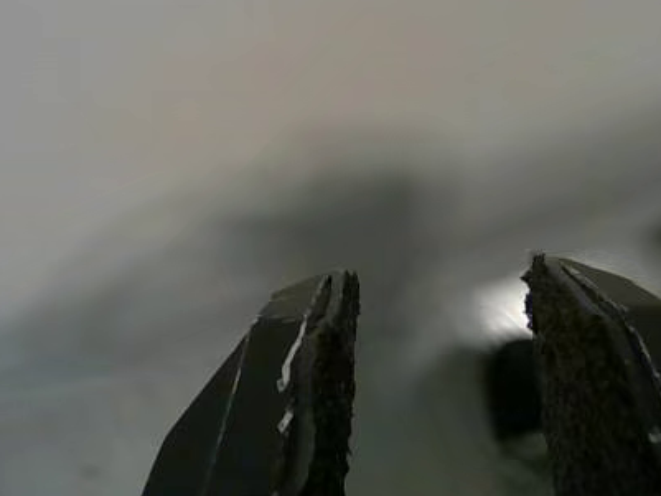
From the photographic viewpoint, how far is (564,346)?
0.09 metres

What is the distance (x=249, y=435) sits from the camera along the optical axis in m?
0.07

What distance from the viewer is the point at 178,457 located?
0.07 m

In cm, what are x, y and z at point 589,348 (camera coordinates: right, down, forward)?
(3.1, 1.2, 7.8)

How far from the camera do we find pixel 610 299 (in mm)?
79

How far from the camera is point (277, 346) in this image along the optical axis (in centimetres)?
7.8

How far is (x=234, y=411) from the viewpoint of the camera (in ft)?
0.23

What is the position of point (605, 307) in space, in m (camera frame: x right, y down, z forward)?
(0.033, 0.007, 0.078)

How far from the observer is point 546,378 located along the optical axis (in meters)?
0.10

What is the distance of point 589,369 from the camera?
78 mm

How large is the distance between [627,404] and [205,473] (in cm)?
4.3

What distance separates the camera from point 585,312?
80 mm

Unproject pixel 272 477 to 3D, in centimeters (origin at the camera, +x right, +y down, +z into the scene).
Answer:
(-0.5, 2.2, 6.4)

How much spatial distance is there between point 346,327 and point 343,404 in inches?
0.44
